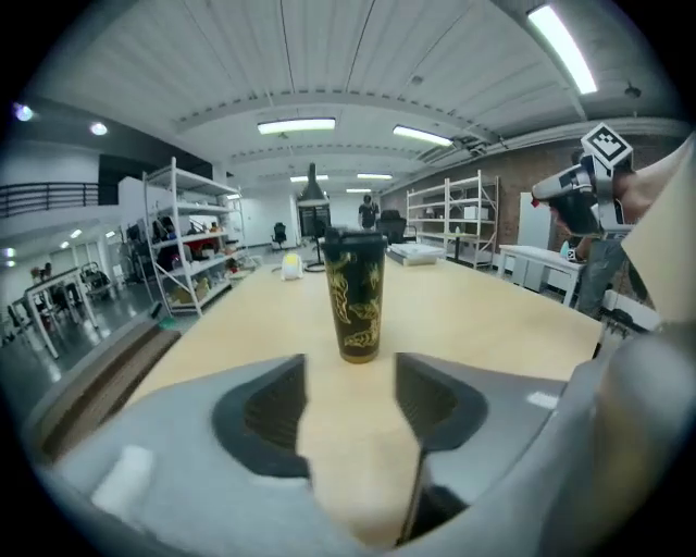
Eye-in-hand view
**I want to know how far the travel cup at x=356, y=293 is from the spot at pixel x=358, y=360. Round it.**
11 centimeters

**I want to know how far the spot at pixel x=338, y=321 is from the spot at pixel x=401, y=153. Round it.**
481 centimeters

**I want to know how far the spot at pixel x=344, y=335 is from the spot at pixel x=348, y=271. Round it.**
10 centimeters

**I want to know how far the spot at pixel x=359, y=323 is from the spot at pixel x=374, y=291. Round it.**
5 centimeters

